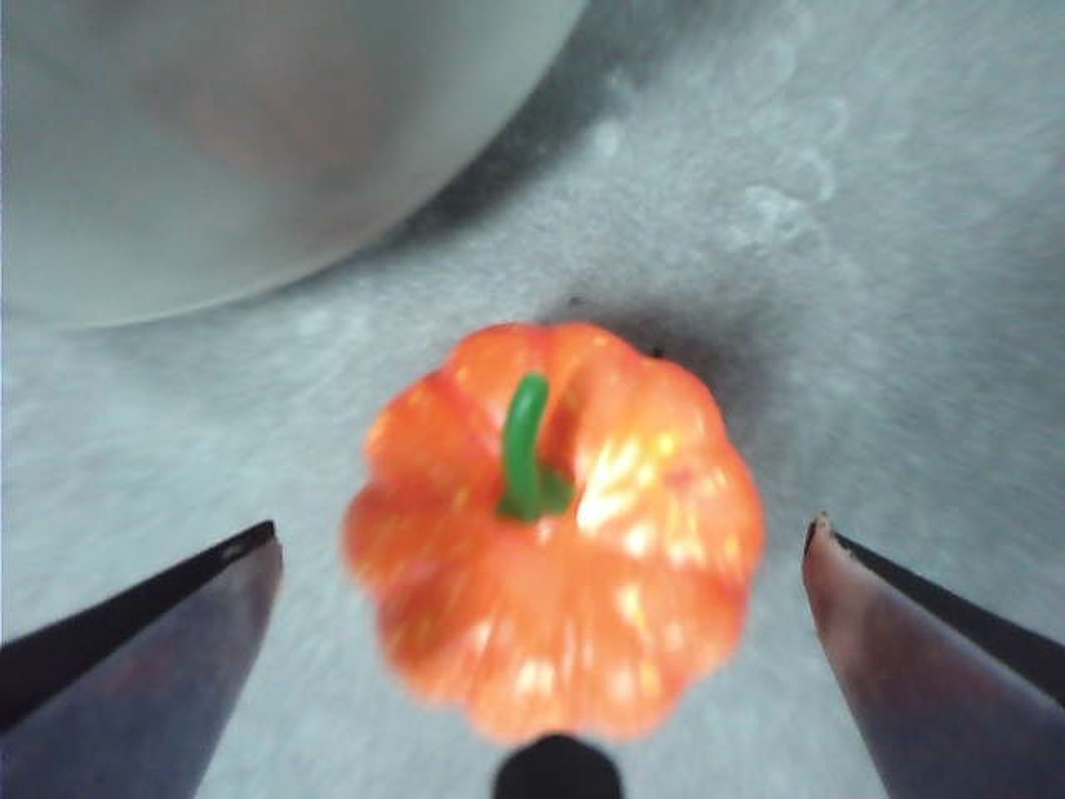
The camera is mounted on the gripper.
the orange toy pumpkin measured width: 7.8 cm
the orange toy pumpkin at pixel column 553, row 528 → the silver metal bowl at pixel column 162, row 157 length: 8.6 cm
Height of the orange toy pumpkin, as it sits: 7.0 cm
